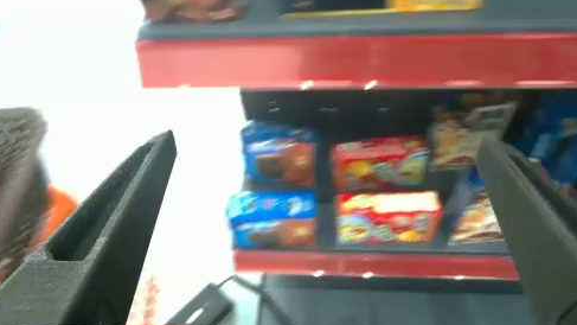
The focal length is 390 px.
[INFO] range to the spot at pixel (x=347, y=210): 59 centimeters
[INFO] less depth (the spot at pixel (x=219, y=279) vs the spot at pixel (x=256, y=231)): the spot at pixel (x=256, y=231)
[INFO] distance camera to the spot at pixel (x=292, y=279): 101 centimeters
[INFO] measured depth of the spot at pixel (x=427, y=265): 64 centimeters
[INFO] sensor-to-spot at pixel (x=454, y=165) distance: 69 centimeters
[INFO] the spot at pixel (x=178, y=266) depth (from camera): 114 centimeters
